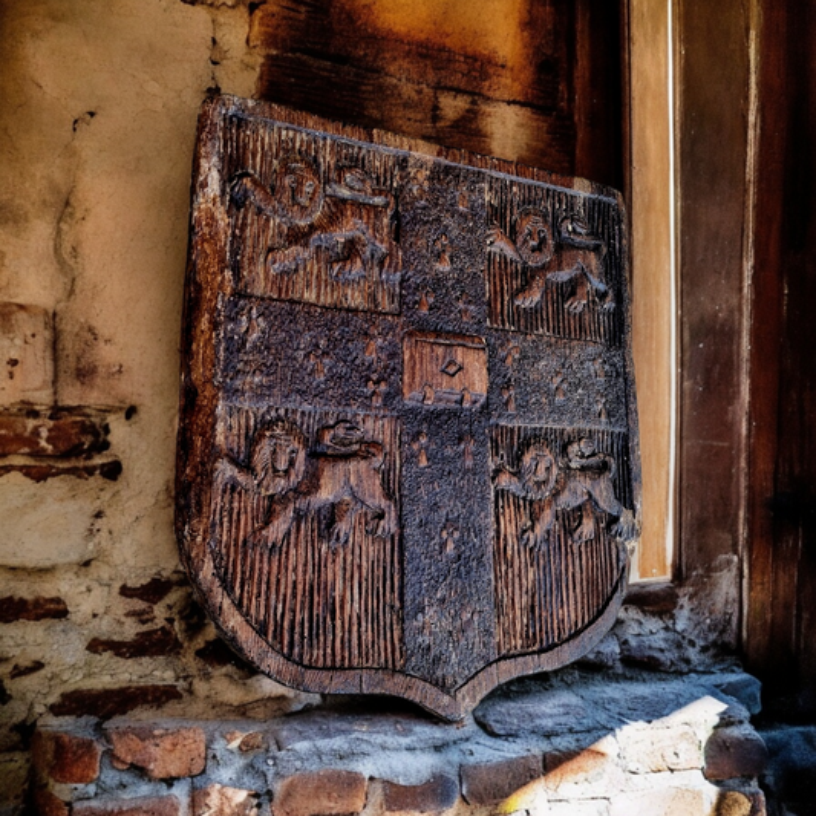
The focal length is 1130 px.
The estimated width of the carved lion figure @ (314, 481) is 26 cm.
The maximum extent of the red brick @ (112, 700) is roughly 19 cm.
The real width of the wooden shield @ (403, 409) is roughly 69 cm.
